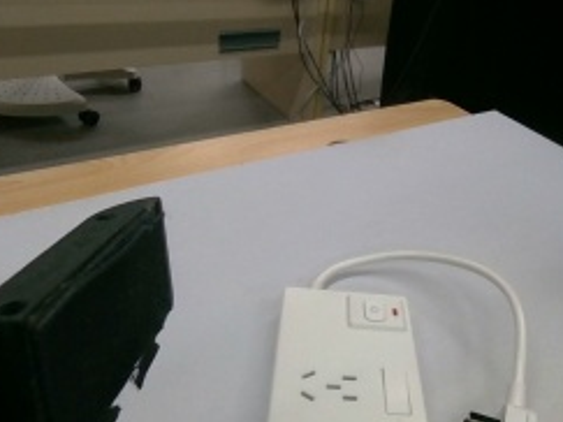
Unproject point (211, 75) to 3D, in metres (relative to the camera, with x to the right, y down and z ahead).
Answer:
(-0.294, -0.587, 2.200)

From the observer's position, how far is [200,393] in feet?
1.00

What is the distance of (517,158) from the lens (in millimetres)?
566

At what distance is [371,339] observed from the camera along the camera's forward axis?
30.9 centimetres

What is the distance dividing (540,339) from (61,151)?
155.1 cm

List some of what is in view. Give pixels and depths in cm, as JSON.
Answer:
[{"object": "strip", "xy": [348, 383], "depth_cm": 28.4}]

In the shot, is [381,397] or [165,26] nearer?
[381,397]

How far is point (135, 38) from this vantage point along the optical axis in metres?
1.38

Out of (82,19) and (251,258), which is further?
(82,19)

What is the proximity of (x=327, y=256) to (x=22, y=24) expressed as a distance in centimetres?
115.9

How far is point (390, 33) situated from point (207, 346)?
1387mm

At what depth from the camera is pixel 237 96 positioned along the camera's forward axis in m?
2.04

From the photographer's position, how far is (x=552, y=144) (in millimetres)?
605

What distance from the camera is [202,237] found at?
1.373 ft

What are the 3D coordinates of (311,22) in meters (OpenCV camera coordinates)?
(0.096, -0.596, 1.561)

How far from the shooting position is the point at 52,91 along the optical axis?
5.636 feet

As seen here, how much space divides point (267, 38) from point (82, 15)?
1.697 feet

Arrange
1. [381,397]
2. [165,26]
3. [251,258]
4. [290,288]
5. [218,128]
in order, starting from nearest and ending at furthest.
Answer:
[381,397]
[290,288]
[251,258]
[165,26]
[218,128]
